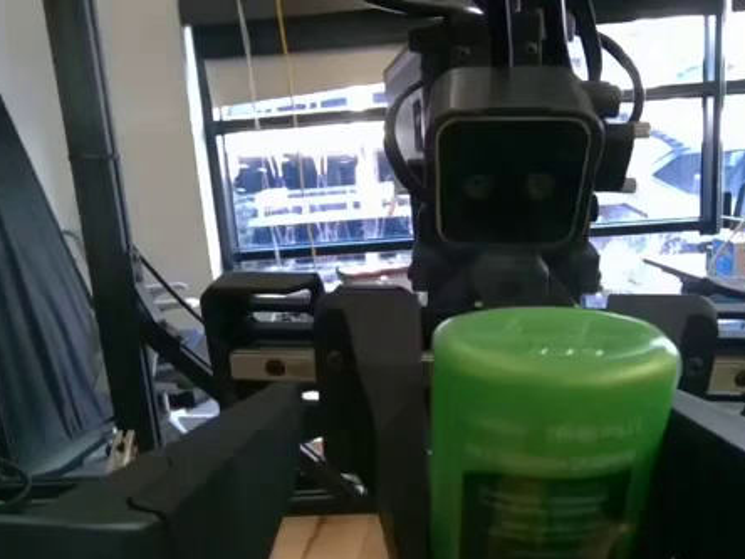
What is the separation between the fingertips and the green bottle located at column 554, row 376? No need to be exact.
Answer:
around 4 cm
